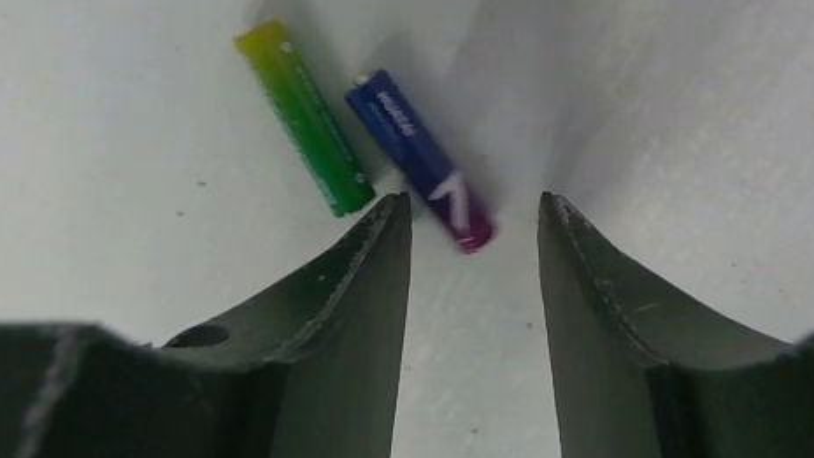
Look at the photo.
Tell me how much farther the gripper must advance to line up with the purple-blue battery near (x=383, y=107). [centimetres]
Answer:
Around 1.1 centimetres forward.
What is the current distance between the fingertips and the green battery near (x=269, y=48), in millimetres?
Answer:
Approximately 54 millimetres.
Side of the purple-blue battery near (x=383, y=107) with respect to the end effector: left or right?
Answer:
Left for the purple-blue battery near (x=383, y=107).
